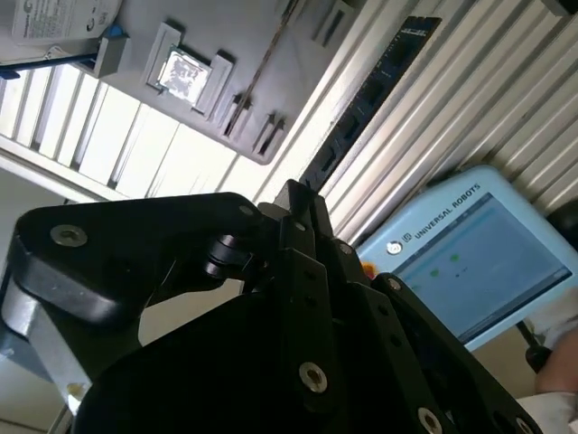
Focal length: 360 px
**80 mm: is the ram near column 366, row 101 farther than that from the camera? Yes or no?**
Yes.

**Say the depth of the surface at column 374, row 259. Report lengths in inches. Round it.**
Maybe 15 in.

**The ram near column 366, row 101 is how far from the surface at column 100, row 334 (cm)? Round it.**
Just about 13 cm.

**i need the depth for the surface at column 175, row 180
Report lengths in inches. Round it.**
Its depth is about 15 in.

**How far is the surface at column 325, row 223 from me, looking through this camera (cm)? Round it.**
It's about 14 cm away.

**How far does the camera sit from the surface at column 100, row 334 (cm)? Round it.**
Roughly 7 cm from the viewpoint.

